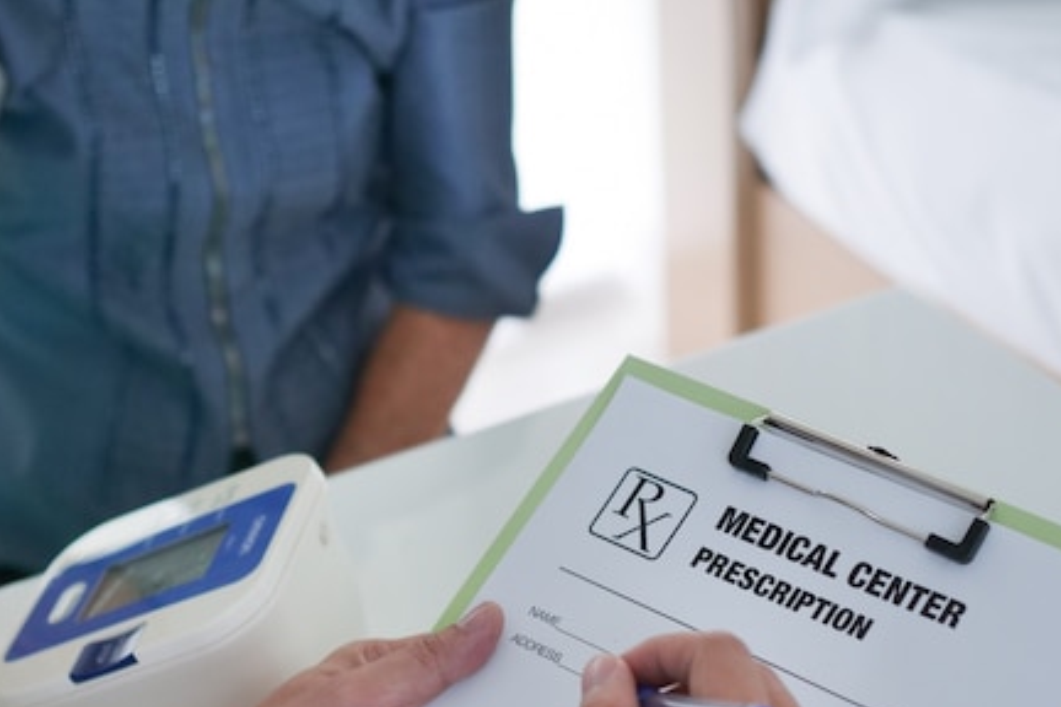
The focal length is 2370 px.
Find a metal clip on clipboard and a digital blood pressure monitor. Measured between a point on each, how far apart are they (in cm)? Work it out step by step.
Metal clip on clipboard: at (878, 467), depth ≈ 89.3 cm
Digital blood pressure monitor: at (182, 617), depth ≈ 96.3 cm
Difference across the image ≈ 27.5 cm
Depth difference = 96.3 − 89.3 = 7.0 cm
Distance = √(difference across the image² + depth difference²) = √(27.5² + 7.0²) = 28.4 cm
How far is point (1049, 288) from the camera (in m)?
1.62
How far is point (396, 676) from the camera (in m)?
0.91
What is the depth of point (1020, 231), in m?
1.63
